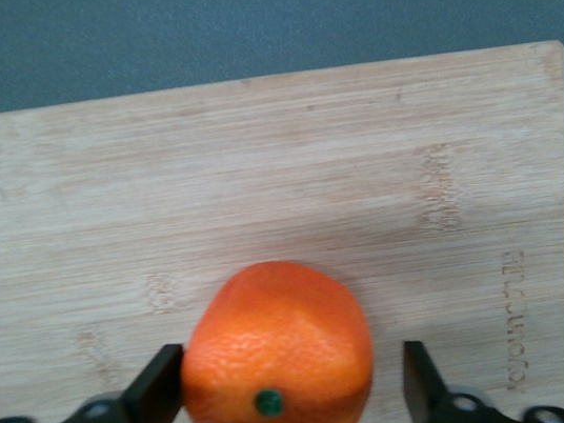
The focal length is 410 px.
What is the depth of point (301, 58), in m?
0.171
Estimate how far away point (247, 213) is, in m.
0.171
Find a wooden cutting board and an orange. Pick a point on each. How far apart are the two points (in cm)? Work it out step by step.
Wooden cutting board: pixel (408, 177), depth ~ 17.0 cm
Orange: pixel (278, 365), depth ~ 12.1 cm
Gap across the image ~ 7.8 cm
Depth gap = 17.0 - 12.1 = 4.9 cm
Distance = sqrt(gap across the image**2 + depth gap**2) = sqrt(7.8**2 + 4.9**2) = 9.2 cm
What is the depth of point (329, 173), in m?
0.169
